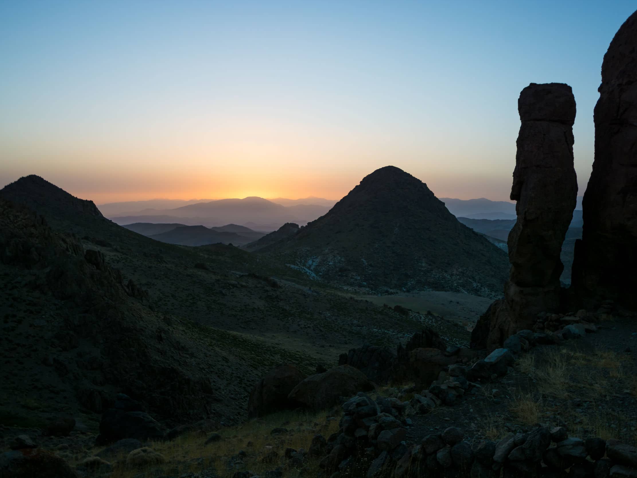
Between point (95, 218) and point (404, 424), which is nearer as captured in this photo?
point (404, 424)

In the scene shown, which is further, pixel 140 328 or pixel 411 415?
pixel 140 328

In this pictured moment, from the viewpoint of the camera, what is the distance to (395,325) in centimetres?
4347

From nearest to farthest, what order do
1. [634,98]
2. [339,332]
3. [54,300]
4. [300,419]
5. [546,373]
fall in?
1. [546,373]
2. [300,419]
3. [634,98]
4. [54,300]
5. [339,332]

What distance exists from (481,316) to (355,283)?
47796mm

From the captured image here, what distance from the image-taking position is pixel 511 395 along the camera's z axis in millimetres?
10246

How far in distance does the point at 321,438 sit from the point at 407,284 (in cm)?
6309

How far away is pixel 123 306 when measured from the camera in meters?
21.6

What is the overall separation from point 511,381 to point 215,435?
24.6ft

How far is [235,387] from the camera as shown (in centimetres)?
2136

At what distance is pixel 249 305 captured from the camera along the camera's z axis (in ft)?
134

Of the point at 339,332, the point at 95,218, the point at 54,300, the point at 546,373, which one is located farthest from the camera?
the point at 95,218

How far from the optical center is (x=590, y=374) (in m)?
11.0

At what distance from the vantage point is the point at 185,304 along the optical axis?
37.2 m

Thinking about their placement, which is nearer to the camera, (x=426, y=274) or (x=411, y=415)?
(x=411, y=415)

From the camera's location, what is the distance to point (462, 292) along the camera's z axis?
6826 cm

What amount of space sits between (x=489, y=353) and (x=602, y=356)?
358cm

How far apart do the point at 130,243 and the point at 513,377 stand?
4962 centimetres

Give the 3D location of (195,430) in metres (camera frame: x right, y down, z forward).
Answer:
(-3.53, 5.49, 13.98)

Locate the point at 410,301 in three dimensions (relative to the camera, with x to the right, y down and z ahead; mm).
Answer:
(10948, 7432, 57656)

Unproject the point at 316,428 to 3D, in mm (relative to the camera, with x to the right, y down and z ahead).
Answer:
(-37, 4541, 11650)

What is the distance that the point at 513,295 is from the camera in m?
18.3

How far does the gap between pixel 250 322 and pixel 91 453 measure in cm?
2571
